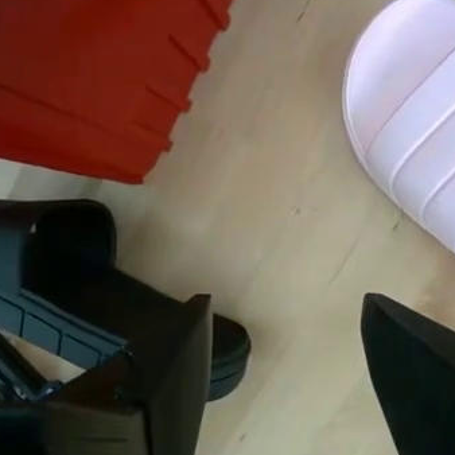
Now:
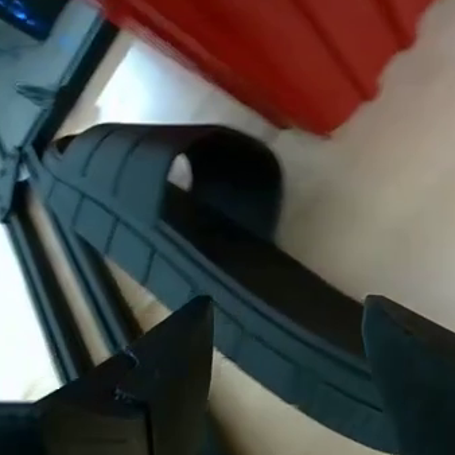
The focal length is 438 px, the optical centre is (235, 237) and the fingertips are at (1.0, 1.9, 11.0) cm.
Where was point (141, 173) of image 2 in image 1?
[0, 254]
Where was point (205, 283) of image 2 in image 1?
[70, 329]
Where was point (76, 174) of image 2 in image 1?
out of view
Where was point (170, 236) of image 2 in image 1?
[32, 299]
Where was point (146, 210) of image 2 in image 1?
[11, 283]
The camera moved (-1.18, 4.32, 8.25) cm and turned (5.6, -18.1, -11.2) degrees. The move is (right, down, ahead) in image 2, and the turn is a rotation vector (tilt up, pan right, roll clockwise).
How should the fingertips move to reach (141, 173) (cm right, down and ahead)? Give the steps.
Match in image 1: (0, 254)
Lens distortion: small
Without the rotation = (0, 254) rotated by (-5.6, 18.1, 11.2) degrees = (153, 264)
Disparity in y = 264 − 173 = 91 px
Pixels from centre = 264 − 237 = 27 px
Depth = (focal length × move down − pixels from centre × move ahead) ÷ disparity = (438 × 4.32 − 27 × 8.25) ÷ 91 = (1892.16 − 222.75) ÷ 91 = 1669.41 ÷ 91 = 18.3 cm
Right of the camera = (x − centre x) × depth ÷ focal length = (141 − 235) × 18.3 ÷ 438 = -3.9 cm
Down from the camera = (y − centre y) × depth ÷ focal length = (173 − 237) × 18.3 ÷ 438 = -2.7 cm
Offset = (right, down, depth) − fingertips = (-3.9, -2.7, 18.3) − (1.0, 1.9, 11.0) = (-4.9, -4.6, 7.3) cm
If I closed now, would that point be between the fingertips? no
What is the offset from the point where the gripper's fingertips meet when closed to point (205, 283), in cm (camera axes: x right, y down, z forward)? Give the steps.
Match in image 1: (70, 329)
Lens distortion: small
Without the rotation = (70, 329) rotated by (-5.6, 18.1, 11.2) degrees = (195, 347)
Disparity in y = 347 − 283 = 64 px
Pixels from centre = 347 − 237 = 110 px
Depth = (focal length × move down − pixels from centre × move ahead) ÷ disparity = (438 × 4.32 − 110 × 8.25) ÷ 64 = (1892.16 − 907.5) ÷ 64 = 984.66 ÷ 64 = 15.4 cm
Right of the camera = (x − centre x) × depth ÷ focal length = (205 − 235) × 15.4 ÷ 438 = -1.1 cm
Down from the camera = (y − centre y) × depth ÷ focal length = (283 − 237) × 15.4 ÷ 438 = 1.6 cm
Offset = (right, down, depth) − fingertips = (-1.1, 1.6, 15.4) − (1.0, 1.9, 11.0) = (-2.1, -0.3, 4.4) cm
If I closed now, would that point be between the fingertips? no
